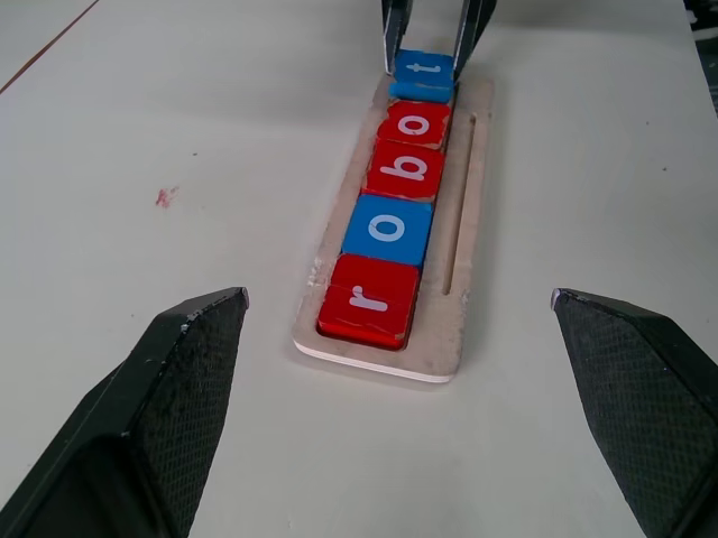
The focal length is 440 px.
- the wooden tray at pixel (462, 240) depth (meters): 0.176
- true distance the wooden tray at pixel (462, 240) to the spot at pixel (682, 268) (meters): 0.086
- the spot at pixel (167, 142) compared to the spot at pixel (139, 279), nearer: spot at pixel (139, 279)
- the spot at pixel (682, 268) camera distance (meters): 0.172
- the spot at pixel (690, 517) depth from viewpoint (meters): 0.063
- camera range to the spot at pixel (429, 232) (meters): 0.178
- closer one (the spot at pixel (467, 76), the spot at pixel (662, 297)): spot at pixel (662, 297)
